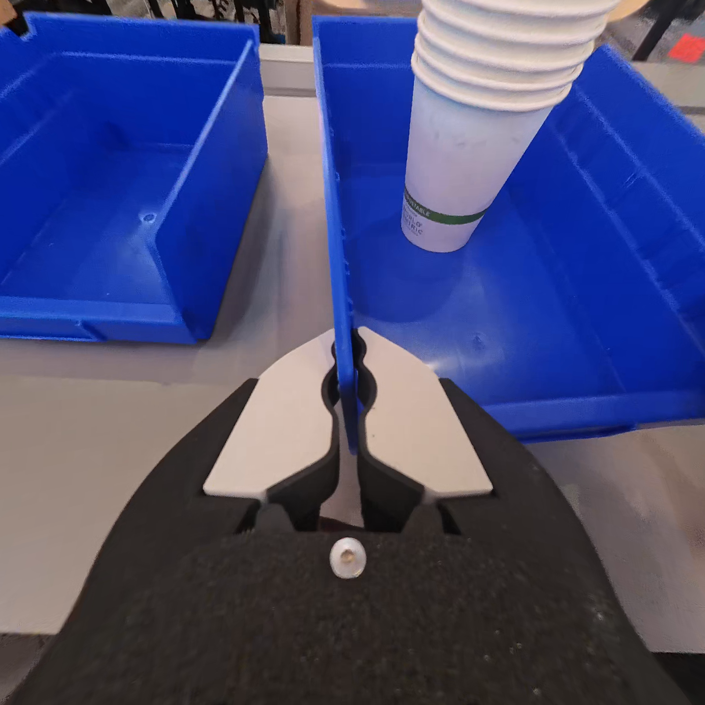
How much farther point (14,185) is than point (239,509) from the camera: 19.3 centimeters.
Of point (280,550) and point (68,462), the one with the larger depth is point (68,462).
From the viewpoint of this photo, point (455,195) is 20.2 centimeters away.
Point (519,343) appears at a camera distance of 21.8 centimeters.
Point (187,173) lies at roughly 16.4 centimeters from the camera.
